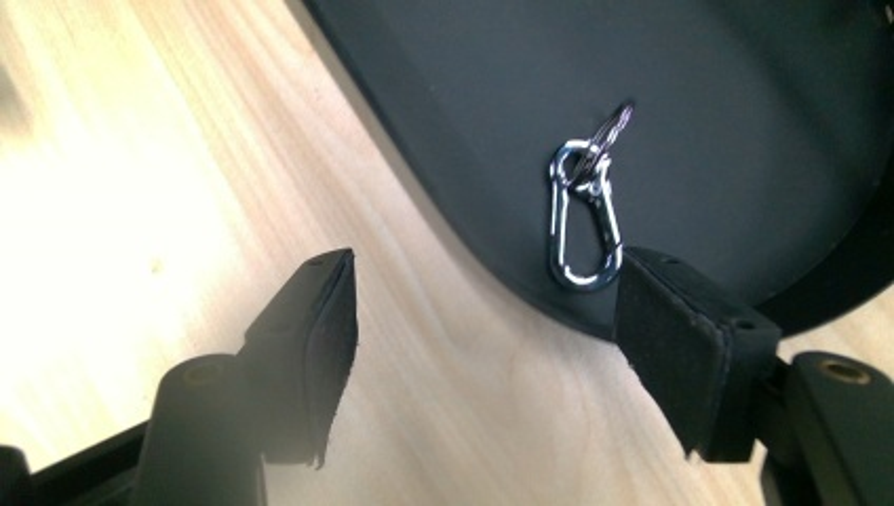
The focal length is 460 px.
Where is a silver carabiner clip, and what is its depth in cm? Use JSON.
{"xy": [582, 184], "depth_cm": 15.0}
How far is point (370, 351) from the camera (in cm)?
15.8
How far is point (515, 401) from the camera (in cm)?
15.5
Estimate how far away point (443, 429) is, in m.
0.16
